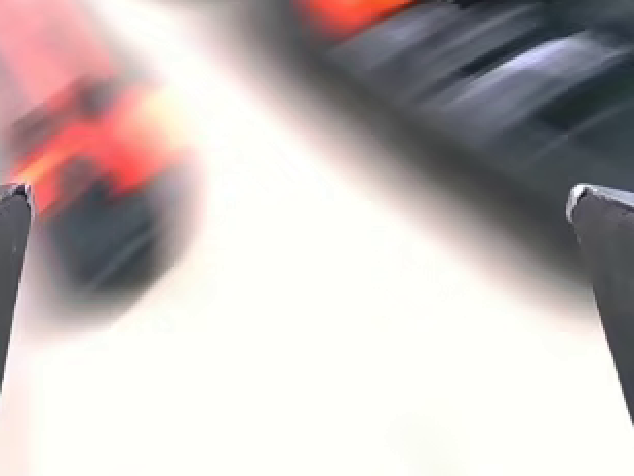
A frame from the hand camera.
Prompt: Which is closest to the camera between the spot at (134, 27) and the spot at (212, 206)?
Response: The spot at (212, 206).

Prompt: Which is closest to the camera between the spot at (411, 150) and the spot at (140, 321)?
Response: The spot at (140, 321).

Prompt: Which is closest to the camera between the spot at (271, 11) and the spot at (349, 278)?
Response: The spot at (349, 278).

Prompt: what depth is the spot at (234, 35) at
Answer in inches.
Response: 8.7 inches.

Prompt: How far are the spot at (349, 278) and the spot at (140, 321) from each other? Answer in inches.
Response: 1.7 inches.

Prompt: Find the real distance, not the image one, between the spot at (234, 35) and the spot at (212, 206). Answer in inches.
Response: 2.5 inches.

